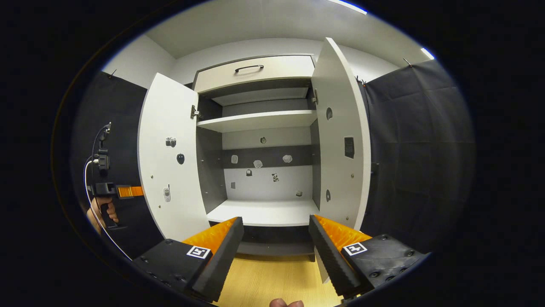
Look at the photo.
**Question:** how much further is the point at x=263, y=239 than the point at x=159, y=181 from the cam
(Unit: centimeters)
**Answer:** 32.0 cm

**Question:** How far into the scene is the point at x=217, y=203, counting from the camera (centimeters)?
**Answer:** 63.9 cm

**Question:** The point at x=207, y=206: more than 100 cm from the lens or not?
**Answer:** No

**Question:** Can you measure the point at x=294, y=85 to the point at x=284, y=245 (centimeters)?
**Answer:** 84.5 cm

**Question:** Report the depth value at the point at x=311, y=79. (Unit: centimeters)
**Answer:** 43.2 cm

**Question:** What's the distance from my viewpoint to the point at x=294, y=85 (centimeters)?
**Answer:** 50.1 cm

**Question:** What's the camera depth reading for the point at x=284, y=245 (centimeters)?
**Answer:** 54.4 cm

